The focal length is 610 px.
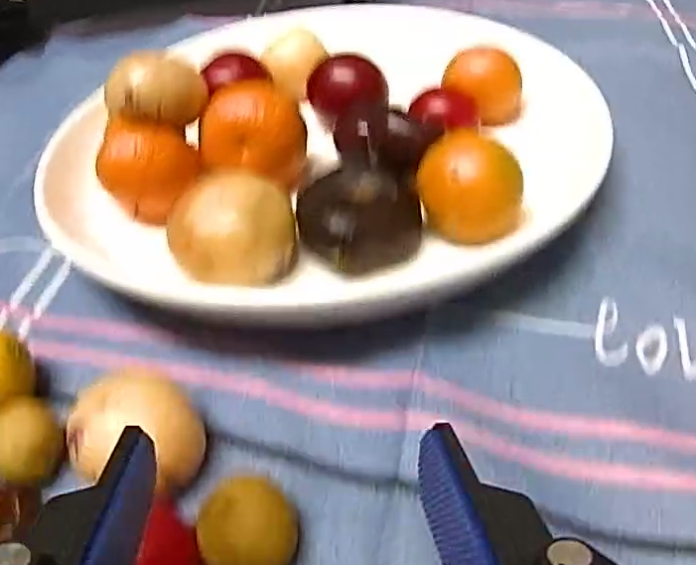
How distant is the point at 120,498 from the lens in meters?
0.087

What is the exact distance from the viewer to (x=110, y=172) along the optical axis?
0.756ft

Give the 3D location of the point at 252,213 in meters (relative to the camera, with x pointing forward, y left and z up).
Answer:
(0.201, 0.032, 0.023)

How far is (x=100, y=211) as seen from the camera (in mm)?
252

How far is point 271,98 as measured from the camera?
236 millimetres

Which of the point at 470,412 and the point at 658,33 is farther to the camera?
the point at 658,33

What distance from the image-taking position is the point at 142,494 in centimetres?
9.9

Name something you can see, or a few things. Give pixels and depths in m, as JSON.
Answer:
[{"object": "pale tan fruit", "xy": [169, 410], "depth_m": 0.161}, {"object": "red fruit", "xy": [165, 560], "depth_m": 0.131}, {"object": "yellow fruit", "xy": [249, 527], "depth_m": 0.136}, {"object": "white plate", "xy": [577, 123], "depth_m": 0.245}]

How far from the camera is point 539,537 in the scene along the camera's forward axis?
0.082 metres

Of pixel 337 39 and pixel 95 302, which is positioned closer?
pixel 95 302

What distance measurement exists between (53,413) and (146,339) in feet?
0.144

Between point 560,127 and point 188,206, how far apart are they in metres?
0.163

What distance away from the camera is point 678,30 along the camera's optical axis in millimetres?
331

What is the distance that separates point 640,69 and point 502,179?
17.4cm

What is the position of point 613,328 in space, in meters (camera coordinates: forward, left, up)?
(0.191, -0.089, -0.015)

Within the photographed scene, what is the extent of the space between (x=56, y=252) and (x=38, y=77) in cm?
23.1

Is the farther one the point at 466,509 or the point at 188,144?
the point at 188,144

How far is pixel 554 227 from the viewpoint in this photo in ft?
0.599
